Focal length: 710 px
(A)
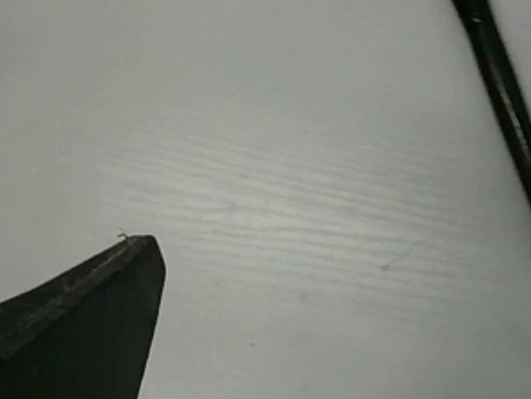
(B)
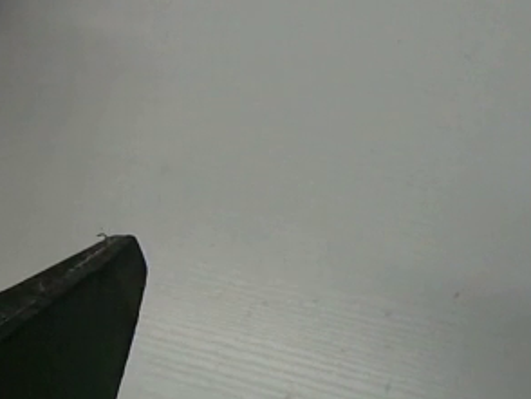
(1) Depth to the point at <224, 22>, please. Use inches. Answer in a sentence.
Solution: The estimated depth of the point at <224, 22> from the camera is 17.2 inches.
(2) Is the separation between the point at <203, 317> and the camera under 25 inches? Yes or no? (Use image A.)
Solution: yes
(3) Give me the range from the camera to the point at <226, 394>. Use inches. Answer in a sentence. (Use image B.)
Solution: The point at <226, 394> has a depth from the camera of 13.9 inches.
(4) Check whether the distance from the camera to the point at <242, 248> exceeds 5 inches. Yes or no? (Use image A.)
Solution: yes
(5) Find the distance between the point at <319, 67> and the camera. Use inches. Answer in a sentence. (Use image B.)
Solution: Seen from the camera, the point at <319, 67> lies at a depth of 16.3 inches.
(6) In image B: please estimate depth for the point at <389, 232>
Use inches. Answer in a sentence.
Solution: The range from the camera to the point at <389, 232> is 14.5 inches.
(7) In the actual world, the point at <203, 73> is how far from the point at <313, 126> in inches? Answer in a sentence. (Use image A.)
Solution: The estimated distance from the point at <313, 126> to the point at <203, 73> is 2.2 inches.
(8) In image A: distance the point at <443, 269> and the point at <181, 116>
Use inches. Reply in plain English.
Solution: Straight-line distance, the point at <443, 269> to the point at <181, 116>: 5.2 inches.
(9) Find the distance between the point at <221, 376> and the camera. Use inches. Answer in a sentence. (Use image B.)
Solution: From where the picture was taken, the point at <221, 376> is about 14.1 inches away.
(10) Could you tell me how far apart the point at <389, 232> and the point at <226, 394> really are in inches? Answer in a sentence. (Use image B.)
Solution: A straight line from the point at <389, 232> to the point at <226, 394> would be 4.5 inches long.
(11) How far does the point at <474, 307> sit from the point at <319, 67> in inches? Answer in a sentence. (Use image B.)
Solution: From the point at <319, 67> to the point at <474, 307> it is 6.5 inches.
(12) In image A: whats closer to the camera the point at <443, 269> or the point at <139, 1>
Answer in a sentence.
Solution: When the point at <443, 269> and the point at <139, 1> are compared by distance to the camera, the closer is the point at <443, 269>.
